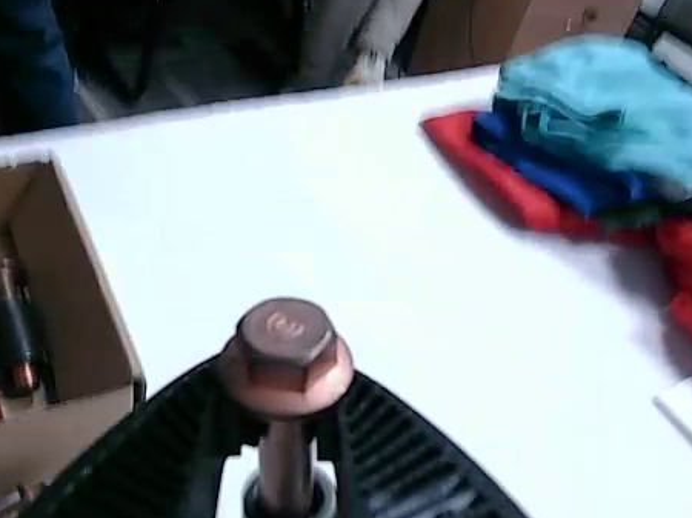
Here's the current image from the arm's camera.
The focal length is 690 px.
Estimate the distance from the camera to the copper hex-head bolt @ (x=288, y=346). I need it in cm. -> Approximately 11.4 cm
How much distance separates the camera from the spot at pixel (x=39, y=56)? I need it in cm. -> Approximately 90.2 cm
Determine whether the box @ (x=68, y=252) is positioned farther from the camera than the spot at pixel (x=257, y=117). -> Nope
